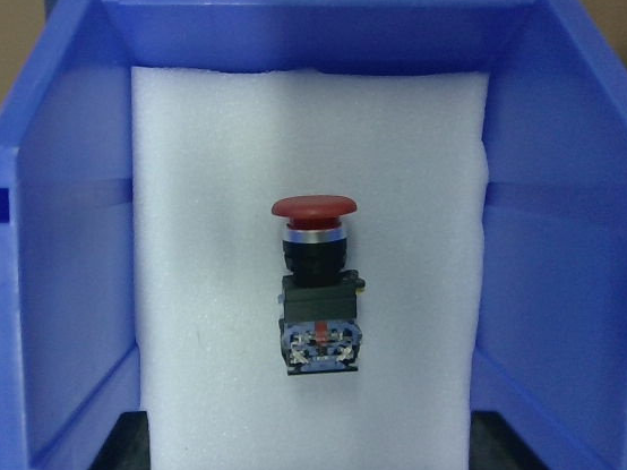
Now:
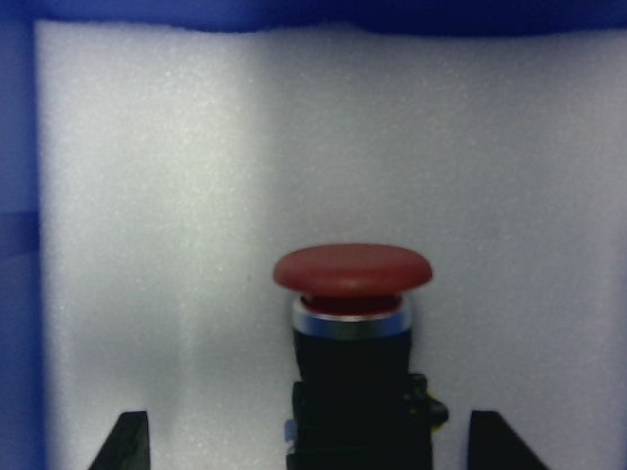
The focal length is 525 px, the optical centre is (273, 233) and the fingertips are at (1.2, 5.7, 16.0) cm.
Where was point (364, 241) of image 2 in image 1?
[323, 194]
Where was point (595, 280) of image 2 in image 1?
[455, 215]
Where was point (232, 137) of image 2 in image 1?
[246, 134]
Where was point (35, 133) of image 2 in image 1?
[131, 132]
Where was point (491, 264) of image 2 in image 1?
[396, 207]
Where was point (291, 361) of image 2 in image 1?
[281, 262]
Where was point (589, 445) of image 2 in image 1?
[453, 312]
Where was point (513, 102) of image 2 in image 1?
[407, 114]
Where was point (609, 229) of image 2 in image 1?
[463, 186]
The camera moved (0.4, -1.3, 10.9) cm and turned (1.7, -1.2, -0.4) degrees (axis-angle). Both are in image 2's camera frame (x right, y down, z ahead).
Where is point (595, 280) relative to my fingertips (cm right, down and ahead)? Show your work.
Same point in image 1: (455, 215)
Lens distortion: small
Corrected for the turn = (455, 215) rotated by (-1.7, 1.2, 0.4) degrees = (467, 232)
Disparity in x = 467 − 595 = -128 px
Pixels from centre = 467 − 273 = 194 px
Depth = (focal length × move right − pixels from centre × move ahead) ÷ disparity = (525 × 0.4 − 194 × 10.9) ÷ (-128) = (210 − 2114.6) ÷ (-128) = -1904.6 ÷ (-128) = 14.9 cm
Right of the camera = (x − centre x) × depth ÷ focal length = (595 − 273) × 14.9 ÷ 525 = 9.1 cm
Down from the camera = (y − centre y) × depth ÷ focal length = (280 − 233) × 14.9 ÷ 525 = 1.3 cm
From the fingertips = (right, down, depth) − fingertips = (9.1, 1.3, 14.9) − (1.2, 5.7, 16.0) = (7.9, -4.4, -1.1) cm
Between the fingers? no
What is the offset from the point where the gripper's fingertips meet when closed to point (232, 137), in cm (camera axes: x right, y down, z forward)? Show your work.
Same point in image 1: (246, 134)
Lens distortion: small
Corrected for the turn = (246, 134) rotated by (-1.7, 1.2, 0.4) degrees = (258, 150)
Disparity in x = 258 − 232 = 26 px
Pixels from centre = 258 − 273 = -15 px
Depth = (focal length × move right − pixels from centre × move ahead) ÷ disparity = (525 × 0.4 − (-15) × 10.9) ÷ 26 = (210 − (-163.5)) ÷ 26 = 373.5 ÷ 26 = 14.4 cm
Right of the camera = (x − centre x) × depth ÷ focal length = (232 − 273) × 14.4 ÷ 525 = -1.1 cm
Down from the camera = (y − centre y) × depth ÷ focal length = (137 − 233) × 14.4 ÷ 525 = -2.6 cm
From the fingertips = (right, down, depth) − fingertips = (-1.1, -2.6, 14.4) − (1.2, 5.7, 16.0) = (-2.3, -8.3, -1.6) cm
Between the fingers? no
